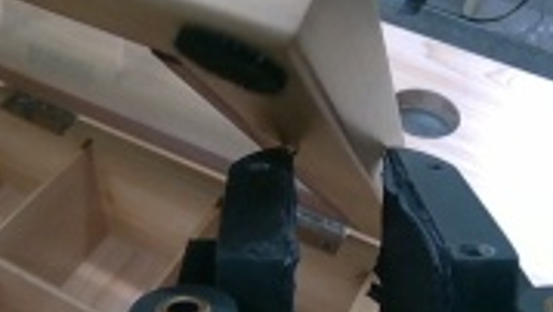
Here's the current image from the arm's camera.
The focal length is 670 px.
[request] Is the spot at (529, 236) located more distant from the camera compared to the hinge at (35, 112)? Yes or no?
[reply] yes
[request] Checking: how far is the spot at (81, 264) from my camera right now?
[reply] I'd estimate 33.5 cm.
[request] From the camera's point of view, which is nearer: the spot at (529, 13) or the spot at (455, 217)?
[reply] The spot at (455, 217) is nearer.
